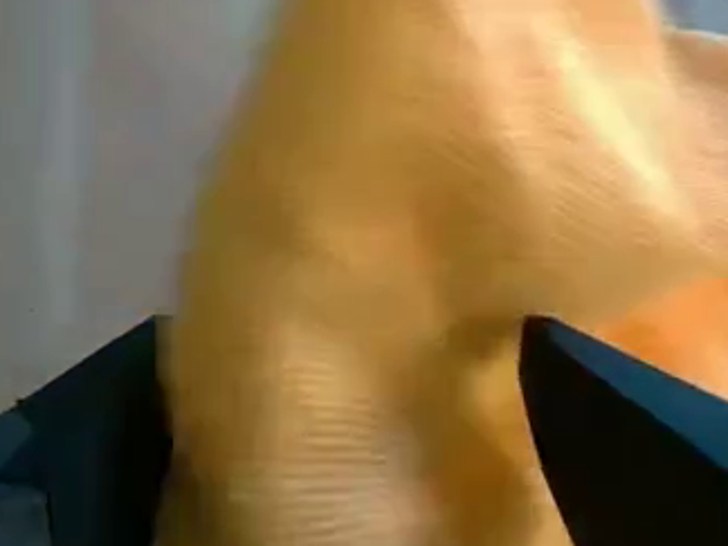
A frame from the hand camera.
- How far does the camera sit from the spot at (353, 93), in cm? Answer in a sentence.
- The camera sees the spot at (353, 93) at a depth of 10.8 cm.
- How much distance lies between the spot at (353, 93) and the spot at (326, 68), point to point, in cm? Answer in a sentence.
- The actual distance between the spot at (353, 93) and the spot at (326, 68) is close to 0.6 cm.
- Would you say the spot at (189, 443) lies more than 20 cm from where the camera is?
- no
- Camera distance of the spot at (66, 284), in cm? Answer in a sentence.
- Looking through the camera, the spot at (66, 284) is about 15.0 cm away.
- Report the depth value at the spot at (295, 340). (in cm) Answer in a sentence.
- Along the camera's viewing axis, the spot at (295, 340) is 9.8 cm out.
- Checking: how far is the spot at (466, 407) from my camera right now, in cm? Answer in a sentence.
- From the viewpoint of this photo, the spot at (466, 407) is 11.5 cm away.
